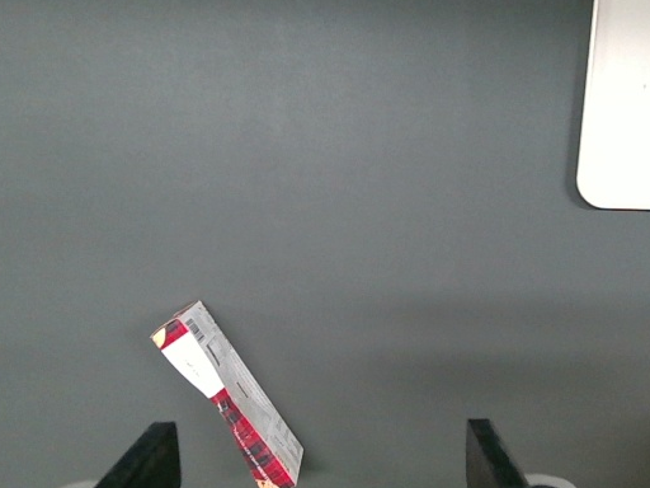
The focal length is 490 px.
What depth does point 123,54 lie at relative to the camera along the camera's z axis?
0.587 m

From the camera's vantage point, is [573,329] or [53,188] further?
[53,188]

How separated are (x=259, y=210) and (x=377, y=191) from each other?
0.468 ft

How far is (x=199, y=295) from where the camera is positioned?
621 millimetres

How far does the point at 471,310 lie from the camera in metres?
0.590

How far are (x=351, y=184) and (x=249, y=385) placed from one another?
27.3 cm

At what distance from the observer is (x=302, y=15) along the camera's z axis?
562 mm

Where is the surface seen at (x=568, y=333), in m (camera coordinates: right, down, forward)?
(0.299, 0.110, 0.582)

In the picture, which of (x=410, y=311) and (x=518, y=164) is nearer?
(x=518, y=164)

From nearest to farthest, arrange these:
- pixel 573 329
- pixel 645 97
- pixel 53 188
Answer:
pixel 645 97
pixel 573 329
pixel 53 188

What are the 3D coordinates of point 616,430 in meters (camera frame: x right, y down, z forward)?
(0.371, 0.237, 0.593)

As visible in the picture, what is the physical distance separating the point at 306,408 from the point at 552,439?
1.047 ft

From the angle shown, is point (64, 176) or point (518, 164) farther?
point (64, 176)

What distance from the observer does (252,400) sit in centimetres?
58.7

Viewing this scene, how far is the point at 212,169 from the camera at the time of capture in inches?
23.49

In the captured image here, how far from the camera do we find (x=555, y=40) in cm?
53.7

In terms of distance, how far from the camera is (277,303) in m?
0.613

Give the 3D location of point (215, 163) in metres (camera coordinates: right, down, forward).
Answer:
(-0.129, -0.095, 0.595)

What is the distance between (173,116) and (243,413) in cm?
35.1

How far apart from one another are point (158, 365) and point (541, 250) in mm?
500

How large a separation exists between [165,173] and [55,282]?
0.667ft

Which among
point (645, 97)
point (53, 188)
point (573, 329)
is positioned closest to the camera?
point (645, 97)

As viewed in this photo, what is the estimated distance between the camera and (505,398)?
0.601m
